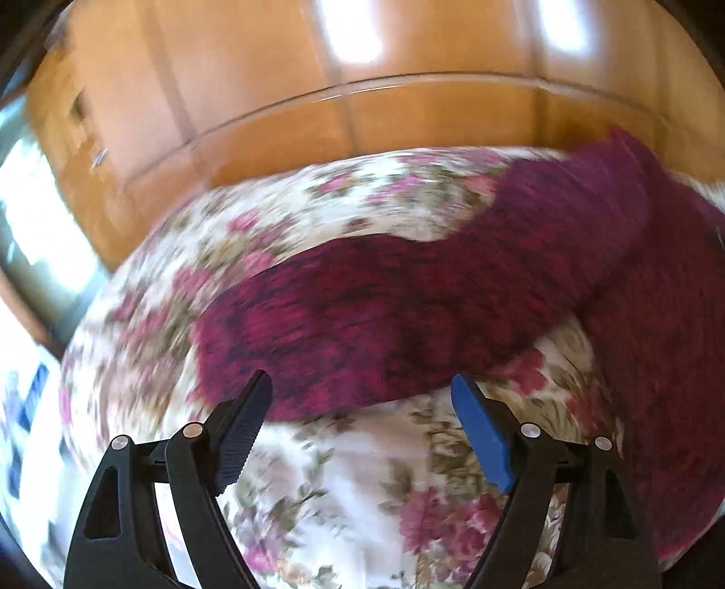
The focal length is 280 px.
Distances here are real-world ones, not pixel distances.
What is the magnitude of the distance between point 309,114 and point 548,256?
1.648 feet

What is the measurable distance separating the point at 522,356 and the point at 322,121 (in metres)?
0.532

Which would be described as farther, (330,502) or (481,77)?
(481,77)

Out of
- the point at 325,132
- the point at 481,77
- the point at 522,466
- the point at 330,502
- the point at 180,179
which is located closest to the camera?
the point at 522,466

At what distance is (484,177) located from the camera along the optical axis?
322 millimetres

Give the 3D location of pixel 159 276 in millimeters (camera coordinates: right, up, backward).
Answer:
(-303, 37, -334)

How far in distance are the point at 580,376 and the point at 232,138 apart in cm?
69.4

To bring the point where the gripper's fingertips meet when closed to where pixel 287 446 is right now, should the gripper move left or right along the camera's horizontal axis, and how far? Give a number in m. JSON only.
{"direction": "left", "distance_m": 0.045}

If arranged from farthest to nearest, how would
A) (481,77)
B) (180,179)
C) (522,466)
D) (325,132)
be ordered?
(180,179) > (325,132) > (481,77) > (522,466)

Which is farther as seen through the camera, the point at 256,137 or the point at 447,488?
the point at 256,137

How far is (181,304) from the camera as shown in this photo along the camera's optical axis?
27.5 cm

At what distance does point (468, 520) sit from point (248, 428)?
112 mm

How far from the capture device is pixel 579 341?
150 millimetres

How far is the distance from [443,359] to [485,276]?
69 millimetres

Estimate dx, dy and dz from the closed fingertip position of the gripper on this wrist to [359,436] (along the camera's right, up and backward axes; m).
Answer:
(-0.002, -0.041, -0.014)

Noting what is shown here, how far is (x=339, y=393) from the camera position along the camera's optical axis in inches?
5.88

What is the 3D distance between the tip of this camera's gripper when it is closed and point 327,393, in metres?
0.034

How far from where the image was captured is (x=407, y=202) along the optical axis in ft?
1.036

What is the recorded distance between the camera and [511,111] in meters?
0.391

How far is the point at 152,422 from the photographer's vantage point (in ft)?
0.560

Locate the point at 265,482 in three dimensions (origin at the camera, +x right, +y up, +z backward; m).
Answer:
(-0.057, -0.106, -0.131)

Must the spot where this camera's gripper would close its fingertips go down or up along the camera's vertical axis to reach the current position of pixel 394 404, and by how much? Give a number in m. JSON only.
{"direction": "down", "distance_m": 0.026}

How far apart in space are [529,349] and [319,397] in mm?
136

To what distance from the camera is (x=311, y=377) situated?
156 mm

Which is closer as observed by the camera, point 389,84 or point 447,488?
point 447,488

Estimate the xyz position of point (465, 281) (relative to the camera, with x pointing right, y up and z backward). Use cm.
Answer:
(6.8, 1.3, -17.7)

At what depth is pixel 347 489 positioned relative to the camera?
12.4 cm
